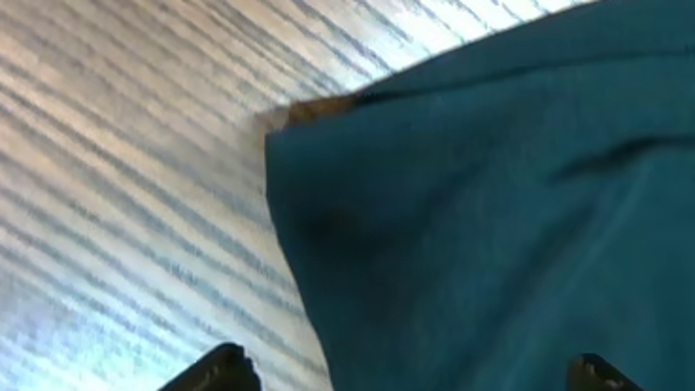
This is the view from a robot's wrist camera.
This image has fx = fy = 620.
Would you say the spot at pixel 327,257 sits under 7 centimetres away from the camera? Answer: no
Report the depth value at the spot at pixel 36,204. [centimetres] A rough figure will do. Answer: In this image, the depth of the spot at pixel 36,204 is roughly 15 centimetres.
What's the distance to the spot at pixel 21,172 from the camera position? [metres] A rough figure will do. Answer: Looking through the camera, the spot at pixel 21,172 is about 0.15 metres away.
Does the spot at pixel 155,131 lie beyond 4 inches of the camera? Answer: yes
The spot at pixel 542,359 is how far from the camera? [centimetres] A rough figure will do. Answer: From the lens, the spot at pixel 542,359 is about 16 centimetres away.
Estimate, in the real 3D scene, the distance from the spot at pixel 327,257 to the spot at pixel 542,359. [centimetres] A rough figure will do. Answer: As the crow flies, the spot at pixel 327,257 to the spot at pixel 542,359 is 6 centimetres.
